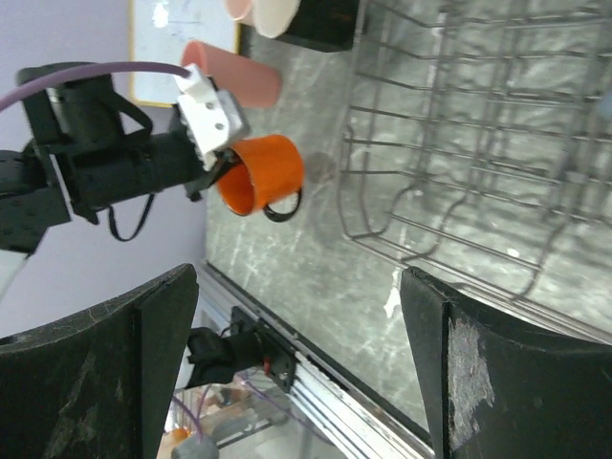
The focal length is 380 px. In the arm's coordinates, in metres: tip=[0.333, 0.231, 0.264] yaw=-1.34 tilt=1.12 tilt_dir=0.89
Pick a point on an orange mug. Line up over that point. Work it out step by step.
Orange mug: pixel (266, 174)
Spot straight below the gripper: (549, 231)
Offset right in the picture ≈ -0.256 m
Offset up in the picture ≈ 0.050 m
Picture right, in the arm's axes = (cos(yaw), sin(yaw)) = (cos(-1.34), sin(-1.34)) = (0.229, -0.973)
Picture up, in the arm's axes = (-sin(yaw), cos(yaw)) = (0.973, 0.229)
Move = offset right × picture right + offset up × picture up = -0.256 × (0.229, -0.973) + 0.050 × (0.973, 0.229) = (-0.010, 0.261) m
Goal = tip + move = (0.333, 0.231) + (-0.010, 0.261) = (0.323, 0.492) m
Distance to move = √((-0.010)² + 0.261²) = 0.261 m
Lined up before moving (within 0.02 m)? 0.261 ≥ 0.02, so no
